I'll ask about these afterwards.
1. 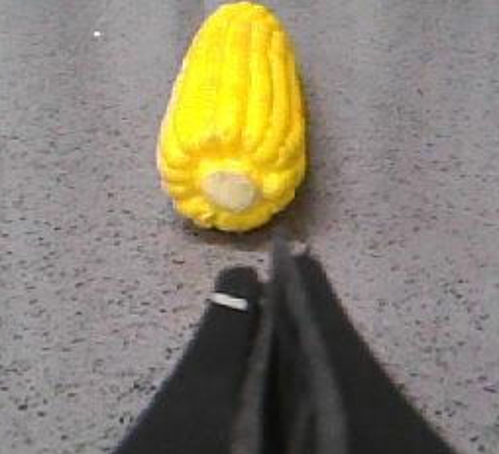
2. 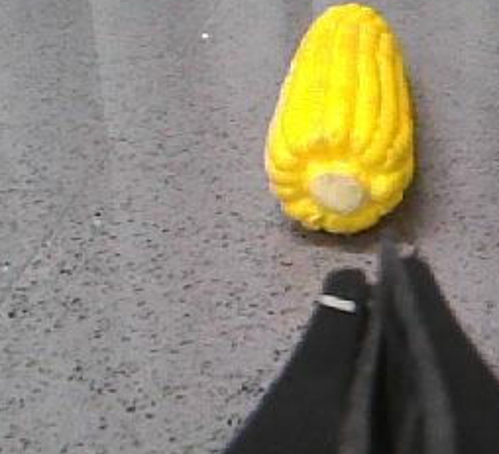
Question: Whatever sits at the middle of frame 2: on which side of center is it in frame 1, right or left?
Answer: left

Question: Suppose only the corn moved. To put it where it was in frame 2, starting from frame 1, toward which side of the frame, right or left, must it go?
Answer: right

